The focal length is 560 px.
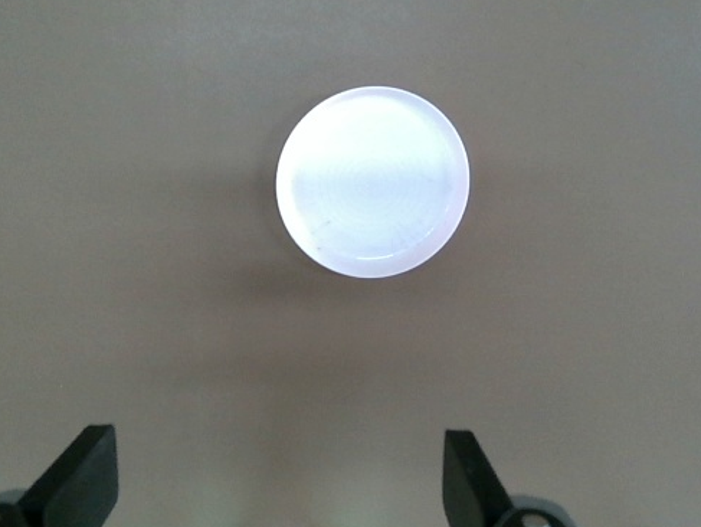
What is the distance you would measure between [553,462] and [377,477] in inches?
8.08

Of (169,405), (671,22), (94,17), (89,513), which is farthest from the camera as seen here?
(169,405)

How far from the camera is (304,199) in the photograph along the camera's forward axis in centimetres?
54.4

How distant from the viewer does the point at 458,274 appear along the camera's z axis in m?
0.584

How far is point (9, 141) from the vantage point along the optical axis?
50.4 cm

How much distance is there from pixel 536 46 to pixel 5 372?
631 millimetres

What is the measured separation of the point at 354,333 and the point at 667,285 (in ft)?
1.102

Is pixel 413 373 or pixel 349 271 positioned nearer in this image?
pixel 349 271

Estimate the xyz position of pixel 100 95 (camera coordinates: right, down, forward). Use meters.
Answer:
(-0.233, -0.156, 0.499)

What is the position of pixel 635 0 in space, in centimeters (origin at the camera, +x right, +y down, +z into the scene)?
(26.3, -24.3, 51.4)

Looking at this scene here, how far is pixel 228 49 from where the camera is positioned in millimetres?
497

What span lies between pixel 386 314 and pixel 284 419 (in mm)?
165

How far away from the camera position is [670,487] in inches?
27.20

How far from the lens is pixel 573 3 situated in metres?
0.510

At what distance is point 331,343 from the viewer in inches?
23.49

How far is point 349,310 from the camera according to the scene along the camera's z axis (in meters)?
0.586

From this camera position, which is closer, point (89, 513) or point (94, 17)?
point (89, 513)

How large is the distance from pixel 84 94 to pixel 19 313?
237mm

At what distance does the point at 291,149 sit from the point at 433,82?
14.8cm

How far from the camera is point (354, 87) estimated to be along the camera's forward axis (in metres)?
0.517

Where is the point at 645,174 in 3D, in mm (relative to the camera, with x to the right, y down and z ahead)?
(295, -89, 567)

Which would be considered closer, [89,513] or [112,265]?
[89,513]

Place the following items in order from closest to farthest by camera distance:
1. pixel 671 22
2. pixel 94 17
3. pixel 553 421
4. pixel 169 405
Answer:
1. pixel 94 17
2. pixel 671 22
3. pixel 169 405
4. pixel 553 421
